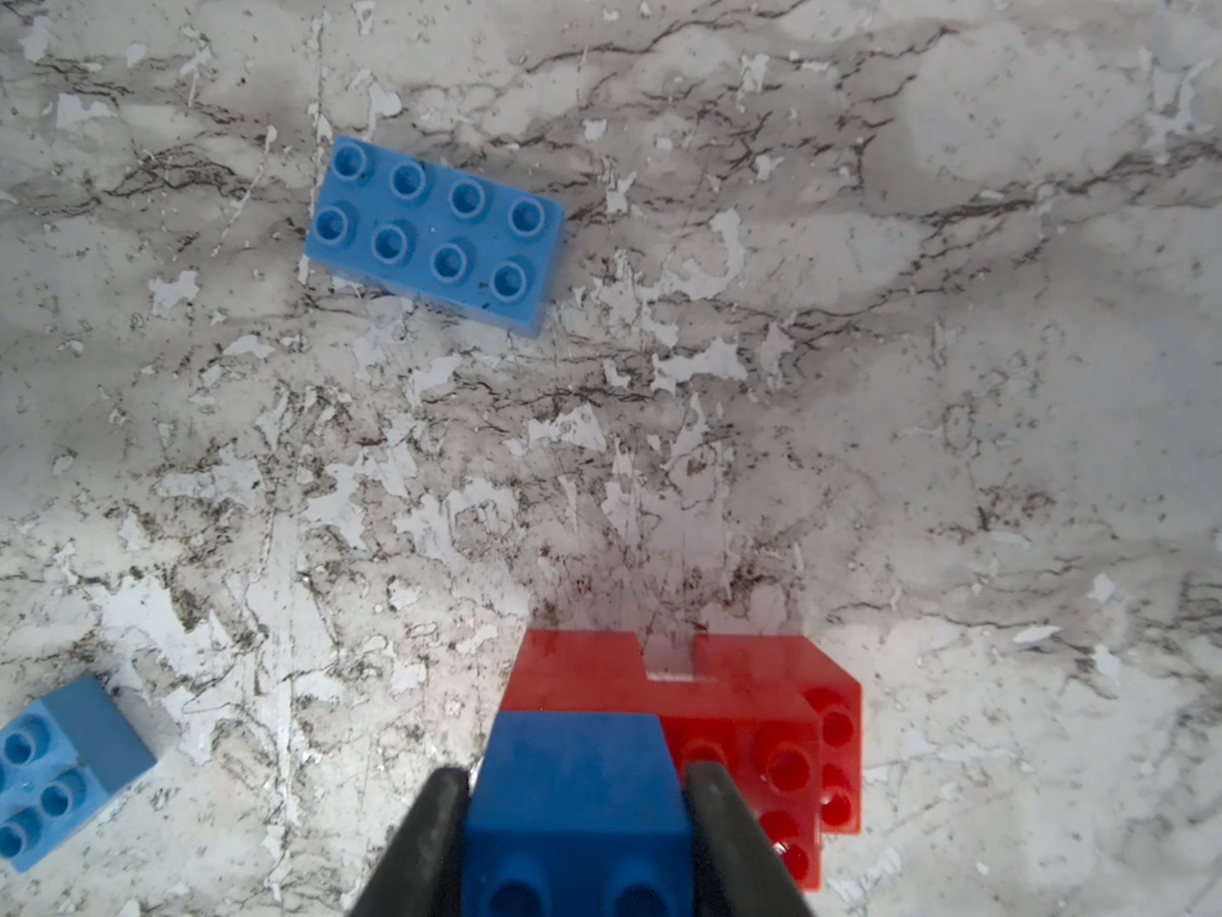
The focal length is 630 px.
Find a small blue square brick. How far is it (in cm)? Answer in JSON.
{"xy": [52, 773], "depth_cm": 16.7}
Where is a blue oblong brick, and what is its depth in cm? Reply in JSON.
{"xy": [437, 234], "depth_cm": 16.5}
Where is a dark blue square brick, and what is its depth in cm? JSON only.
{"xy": [577, 826], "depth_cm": 7.4}
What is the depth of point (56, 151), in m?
0.188
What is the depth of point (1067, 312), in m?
0.176
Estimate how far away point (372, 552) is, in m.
0.183
